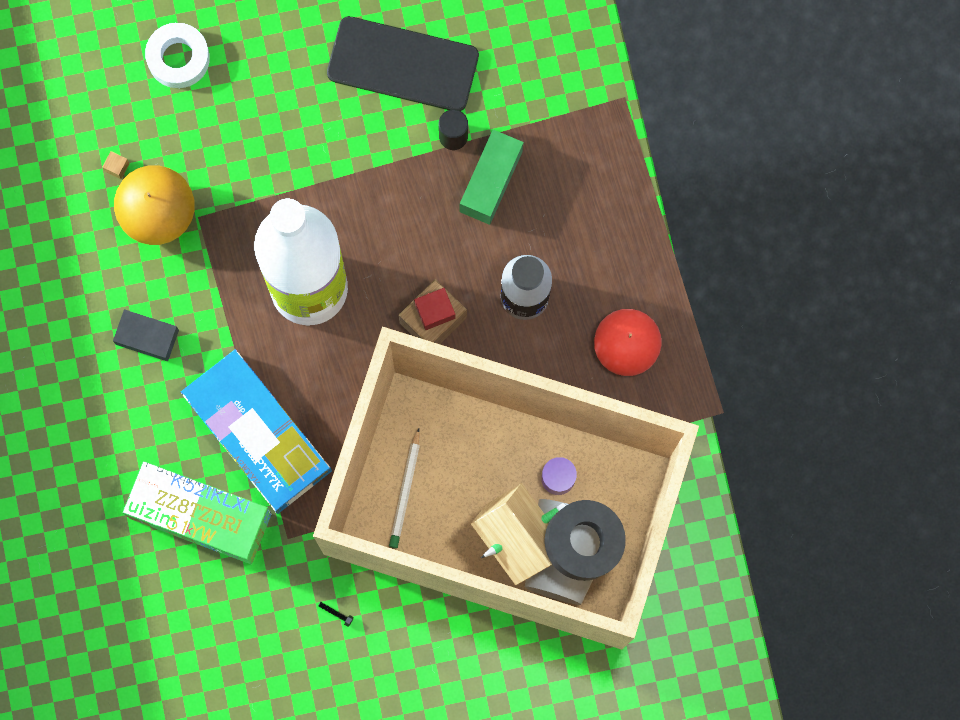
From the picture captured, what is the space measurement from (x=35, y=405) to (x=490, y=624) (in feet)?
1.607

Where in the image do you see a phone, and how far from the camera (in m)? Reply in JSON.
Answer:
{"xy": [402, 63], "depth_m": 2.429}

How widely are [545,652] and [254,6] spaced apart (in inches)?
27.74

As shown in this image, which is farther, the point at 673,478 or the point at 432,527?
the point at 432,527

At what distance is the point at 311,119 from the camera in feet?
7.963

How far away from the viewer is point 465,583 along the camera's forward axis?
217.7 centimetres

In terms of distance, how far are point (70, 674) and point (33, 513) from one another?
0.522ft

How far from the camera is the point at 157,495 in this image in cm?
230.6

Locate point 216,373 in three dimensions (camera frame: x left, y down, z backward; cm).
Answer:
(25.4, 1.3, -235.3)

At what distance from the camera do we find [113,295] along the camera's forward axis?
7.856ft

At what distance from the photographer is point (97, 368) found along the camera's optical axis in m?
2.382

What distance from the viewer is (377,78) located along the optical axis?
2427 mm

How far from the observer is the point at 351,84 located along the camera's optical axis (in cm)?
242.6

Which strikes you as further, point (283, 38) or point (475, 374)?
point (283, 38)

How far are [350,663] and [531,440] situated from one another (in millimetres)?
276

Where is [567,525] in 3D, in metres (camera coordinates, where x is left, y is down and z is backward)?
(-0.080, 0.151, -2.227)

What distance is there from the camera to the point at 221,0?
2.448 m
